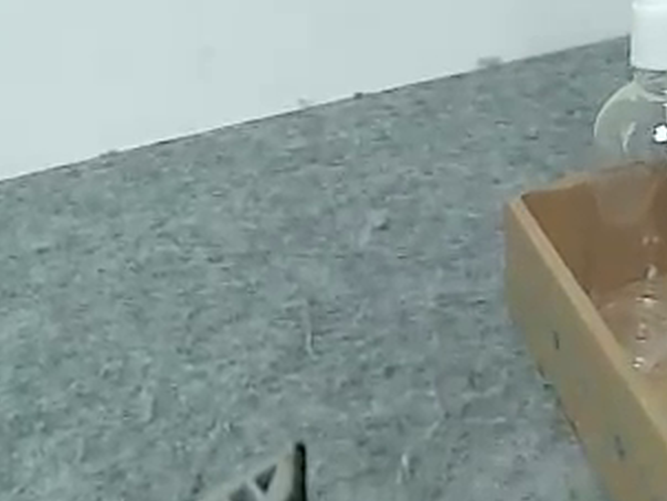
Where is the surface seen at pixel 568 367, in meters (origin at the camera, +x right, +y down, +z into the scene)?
(0.068, 0.034, 0.281)

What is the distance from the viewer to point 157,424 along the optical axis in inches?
12.31

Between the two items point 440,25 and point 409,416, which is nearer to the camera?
point 409,416

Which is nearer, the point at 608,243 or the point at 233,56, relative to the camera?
the point at 608,243

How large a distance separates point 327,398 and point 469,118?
0.17 meters

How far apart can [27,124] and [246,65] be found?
99 mm

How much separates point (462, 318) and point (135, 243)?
5.38 inches

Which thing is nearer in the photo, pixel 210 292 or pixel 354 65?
pixel 210 292

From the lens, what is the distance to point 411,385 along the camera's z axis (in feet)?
1.02

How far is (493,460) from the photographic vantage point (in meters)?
0.28

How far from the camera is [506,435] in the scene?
28.8 centimetres

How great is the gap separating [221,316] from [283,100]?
6.19 inches

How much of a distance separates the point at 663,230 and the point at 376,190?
0.14 meters

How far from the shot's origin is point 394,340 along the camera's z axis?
1.072ft

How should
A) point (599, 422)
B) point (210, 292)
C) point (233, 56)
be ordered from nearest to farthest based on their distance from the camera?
point (599, 422) < point (210, 292) < point (233, 56)

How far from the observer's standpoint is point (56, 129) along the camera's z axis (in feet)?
1.49

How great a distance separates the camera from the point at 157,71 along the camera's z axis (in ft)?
1.49

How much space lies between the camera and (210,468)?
0.971ft

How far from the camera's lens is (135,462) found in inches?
11.93

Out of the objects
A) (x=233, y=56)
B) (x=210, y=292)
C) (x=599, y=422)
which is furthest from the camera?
(x=233, y=56)

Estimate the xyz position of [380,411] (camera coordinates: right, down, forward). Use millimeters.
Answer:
(15, 50, 303)

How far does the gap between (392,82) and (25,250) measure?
18.8 centimetres

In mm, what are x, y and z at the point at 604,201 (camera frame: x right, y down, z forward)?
(83, -15, 301)
